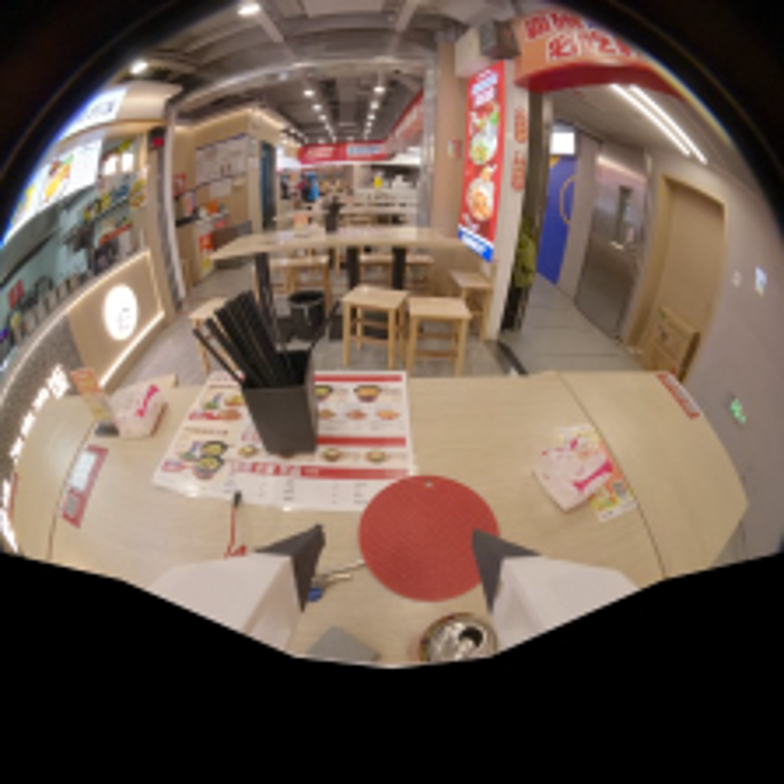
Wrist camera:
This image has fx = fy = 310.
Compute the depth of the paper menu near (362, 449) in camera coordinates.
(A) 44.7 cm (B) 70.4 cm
A
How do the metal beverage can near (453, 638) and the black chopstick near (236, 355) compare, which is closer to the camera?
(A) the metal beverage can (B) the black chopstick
A
